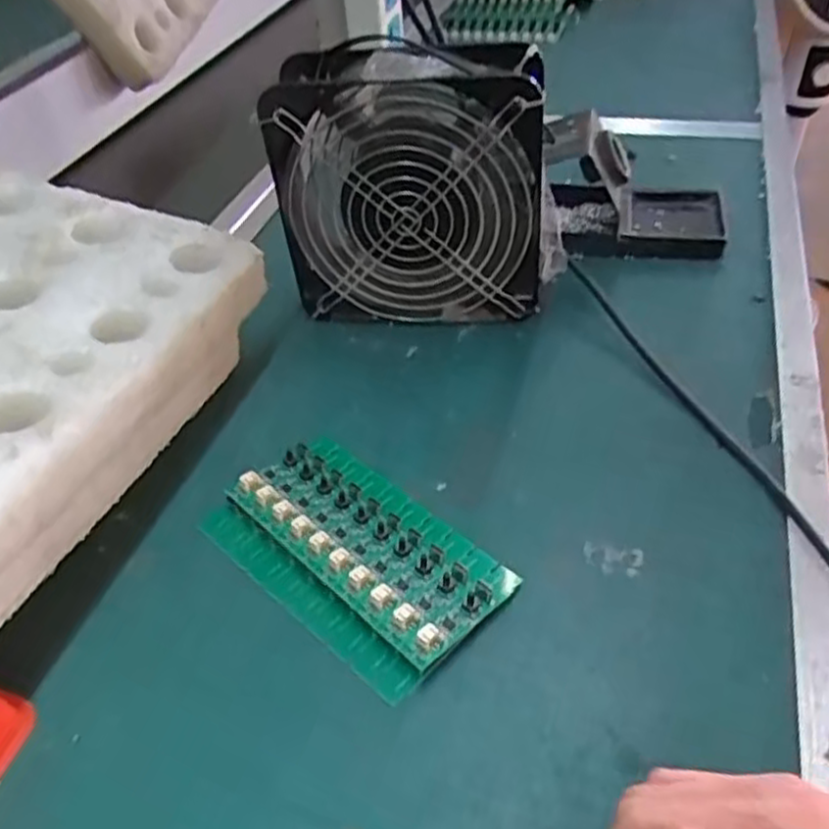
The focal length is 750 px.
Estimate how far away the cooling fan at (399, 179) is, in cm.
44.9
